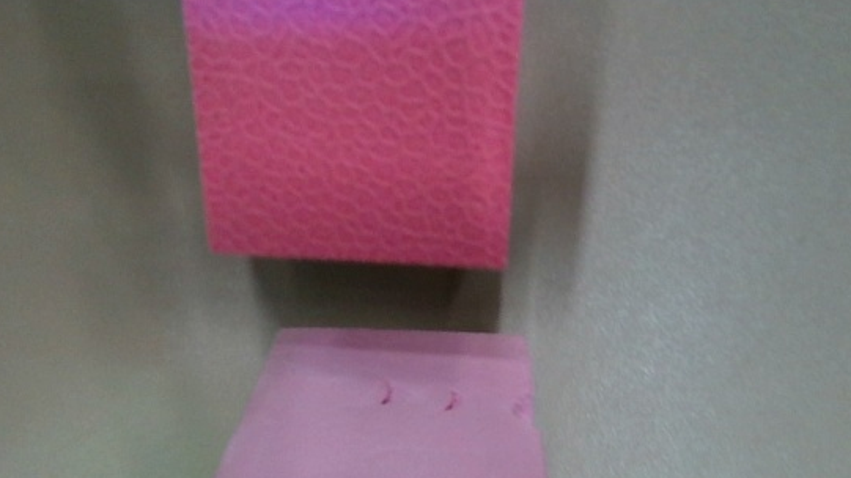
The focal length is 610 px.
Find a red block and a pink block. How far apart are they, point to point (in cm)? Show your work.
Red block: at (354, 96), depth ≈ 10.8 cm
Pink block: at (381, 431), depth ≈ 11.9 cm
Offset across the image ≈ 6.3 cm
Depth offset = 11.9 - 10.8 = 1.1 cm
Straight-line distance = sqrt(offset across the image^2 + depth offset^2) = sqrt(6.3^2 + 1.1^2) = 6.4 cm
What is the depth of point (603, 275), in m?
0.180
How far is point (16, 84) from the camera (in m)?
0.180
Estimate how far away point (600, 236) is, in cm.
17.6
